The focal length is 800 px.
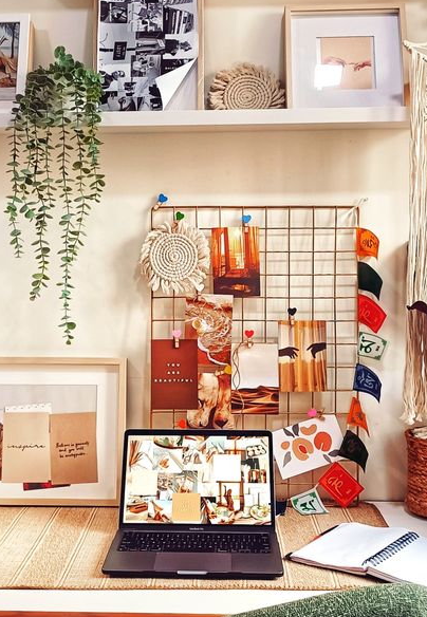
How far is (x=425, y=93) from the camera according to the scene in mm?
1675

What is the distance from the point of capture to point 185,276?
72.0 inches

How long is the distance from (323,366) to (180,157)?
588 millimetres

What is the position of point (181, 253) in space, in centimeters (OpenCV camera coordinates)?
(-7, -13, 183)

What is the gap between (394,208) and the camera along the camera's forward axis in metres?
1.87

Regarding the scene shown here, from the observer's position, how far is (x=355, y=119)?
170 centimetres

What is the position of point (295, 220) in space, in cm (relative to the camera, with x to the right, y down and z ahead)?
(19, -21, 187)

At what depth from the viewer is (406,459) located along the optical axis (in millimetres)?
1886

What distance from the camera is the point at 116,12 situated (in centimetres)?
181

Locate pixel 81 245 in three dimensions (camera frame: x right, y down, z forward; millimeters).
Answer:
(-299, -143, 1827)

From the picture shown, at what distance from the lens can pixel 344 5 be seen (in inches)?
70.2

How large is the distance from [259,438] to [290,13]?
0.94 m

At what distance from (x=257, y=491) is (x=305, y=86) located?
35.0 inches

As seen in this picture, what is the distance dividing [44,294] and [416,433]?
3.01 ft

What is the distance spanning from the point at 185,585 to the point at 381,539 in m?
0.42

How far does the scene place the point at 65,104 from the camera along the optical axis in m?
1.75

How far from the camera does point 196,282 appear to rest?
184 cm

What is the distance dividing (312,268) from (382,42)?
526 millimetres
